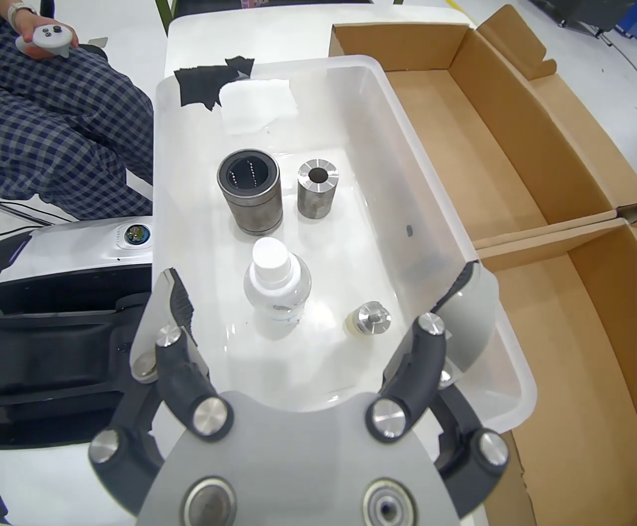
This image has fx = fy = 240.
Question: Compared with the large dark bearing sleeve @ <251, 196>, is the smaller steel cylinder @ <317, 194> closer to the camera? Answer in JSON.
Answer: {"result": false}

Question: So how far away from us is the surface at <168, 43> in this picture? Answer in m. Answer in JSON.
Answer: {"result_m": 0.373}

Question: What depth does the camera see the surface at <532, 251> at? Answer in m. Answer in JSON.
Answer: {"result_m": 0.195}

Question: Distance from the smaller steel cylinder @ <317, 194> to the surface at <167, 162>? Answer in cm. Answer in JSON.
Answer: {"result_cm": 11.9}

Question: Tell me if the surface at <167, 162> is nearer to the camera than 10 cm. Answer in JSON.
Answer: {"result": false}

